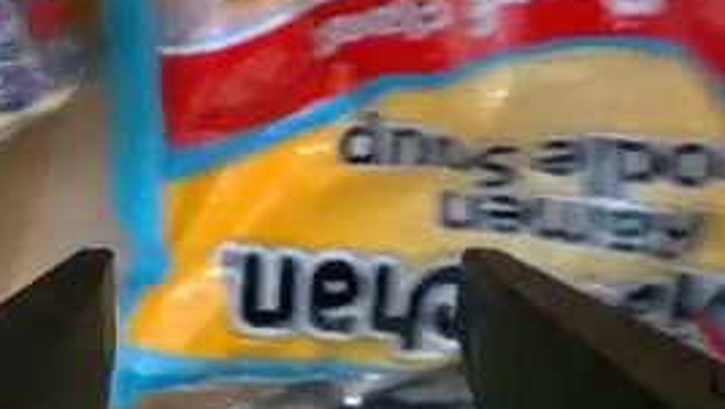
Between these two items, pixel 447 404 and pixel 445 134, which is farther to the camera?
pixel 447 404

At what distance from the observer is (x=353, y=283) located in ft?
0.444

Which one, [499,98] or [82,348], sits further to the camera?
[499,98]

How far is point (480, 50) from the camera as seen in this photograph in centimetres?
12.4

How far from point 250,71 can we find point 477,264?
4.5 cm

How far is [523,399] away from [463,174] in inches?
1.68

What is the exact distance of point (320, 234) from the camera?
0.134m

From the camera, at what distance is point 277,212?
0.133 meters

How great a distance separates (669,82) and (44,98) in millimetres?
86

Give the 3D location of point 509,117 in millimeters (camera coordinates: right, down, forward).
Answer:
(20, -12, 127)

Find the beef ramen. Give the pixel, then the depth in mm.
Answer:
[477, 66], 125 mm

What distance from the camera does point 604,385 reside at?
0.080m

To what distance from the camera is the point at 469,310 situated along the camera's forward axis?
108 millimetres

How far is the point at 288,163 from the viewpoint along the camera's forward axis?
0.432ft

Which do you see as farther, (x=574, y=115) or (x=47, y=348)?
(x=574, y=115)

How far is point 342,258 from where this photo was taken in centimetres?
13.4

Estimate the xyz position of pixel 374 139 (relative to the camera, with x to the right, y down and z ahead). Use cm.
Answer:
(0.1, -1.0, 13.0)

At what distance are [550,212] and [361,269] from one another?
0.028 meters
